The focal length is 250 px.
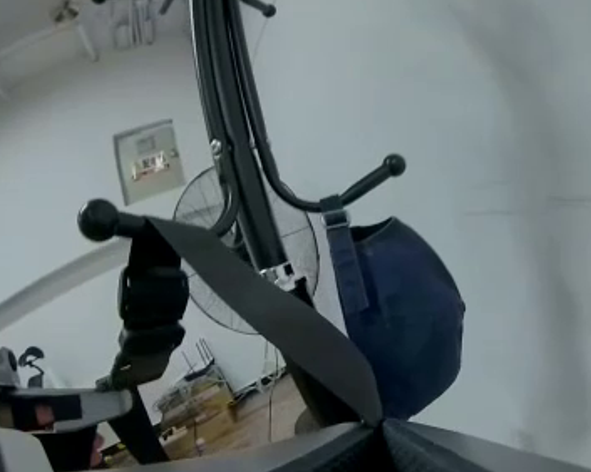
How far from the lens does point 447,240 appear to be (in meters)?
0.519

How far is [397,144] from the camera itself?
0.628m

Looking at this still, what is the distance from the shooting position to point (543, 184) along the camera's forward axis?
29.8 cm

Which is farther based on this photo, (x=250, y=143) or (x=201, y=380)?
(x=201, y=380)

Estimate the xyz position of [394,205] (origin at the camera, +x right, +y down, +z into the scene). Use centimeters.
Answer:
(27.0, -9.5, 68.8)

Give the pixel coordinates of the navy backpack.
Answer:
(407, 308)

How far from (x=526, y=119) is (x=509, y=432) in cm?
76.1

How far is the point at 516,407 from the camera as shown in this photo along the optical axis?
0.359 metres

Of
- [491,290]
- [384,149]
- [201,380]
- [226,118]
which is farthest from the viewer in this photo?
[201,380]

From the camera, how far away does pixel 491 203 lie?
399mm

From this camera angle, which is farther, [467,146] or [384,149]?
[384,149]

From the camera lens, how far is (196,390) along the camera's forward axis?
1942 millimetres

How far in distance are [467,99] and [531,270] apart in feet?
1.171

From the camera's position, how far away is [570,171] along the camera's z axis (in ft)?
0.827

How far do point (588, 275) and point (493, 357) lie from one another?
304mm

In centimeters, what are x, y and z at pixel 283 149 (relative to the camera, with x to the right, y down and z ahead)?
(-7.4, -47.2, 144.9)

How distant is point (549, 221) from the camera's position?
292mm

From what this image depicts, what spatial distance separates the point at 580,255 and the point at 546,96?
27.0 cm
